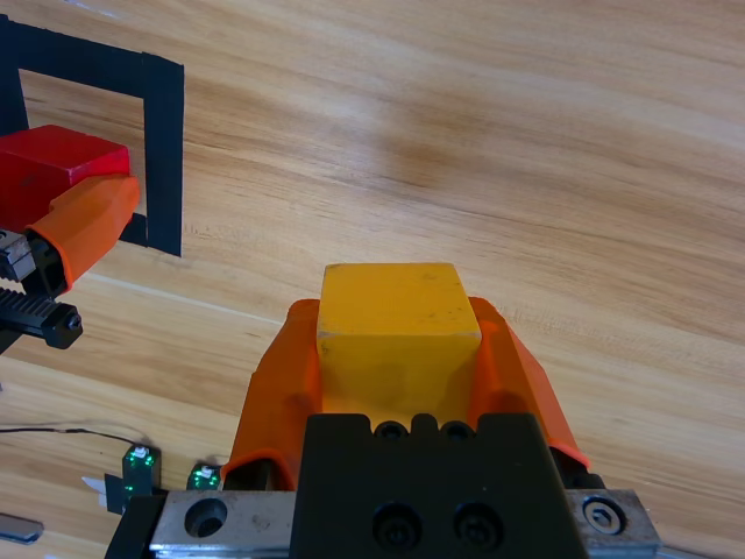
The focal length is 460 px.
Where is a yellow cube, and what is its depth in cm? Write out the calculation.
Location: (399, 334)
Edges: (318, 346), (479, 344)
Size in pixels = √((479 − 318)² + (346 − 344)²) = 161 px
True size ≈ 4.2 cm
Depth = focal length × true size / size in pixels = 460 × 4.2 / 161 = 12.0 cm
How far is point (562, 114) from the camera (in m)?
0.20
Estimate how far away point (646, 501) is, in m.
0.32
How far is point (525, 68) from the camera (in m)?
0.19
